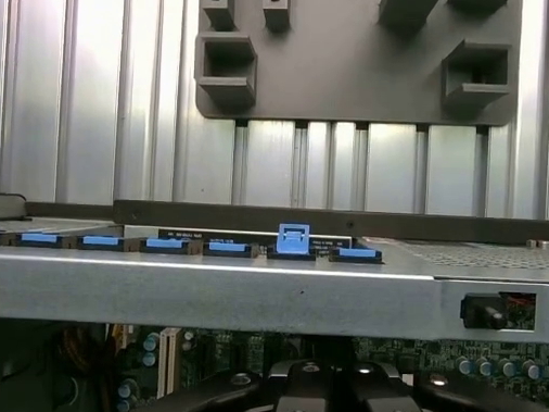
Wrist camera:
In this picture, how far from the camera is the point at (528, 290)? (in meters) No need to be exact.
around 0.11 meters
Give me the depth of the point at (234, 119). (in meters) No need to be exact.
around 0.29 meters
Estimate depth: the point at (192, 247). (in meters) No need to be exact.
around 0.14 meters
Let me know the depth of the point at (448, 177). (in meters) No need to be exact.
around 0.27 meters
Looking at this photo, what's the depth of the point at (27, 90)? (in meters) No need to be exact.
around 0.30 meters
From this vantage point, how far off is the point at (139, 52)? (in meters) No need to be exact.
around 0.29 meters
Let me know the depth of the point at (380, 332). (in meters) No need to be exact.
around 0.11 meters
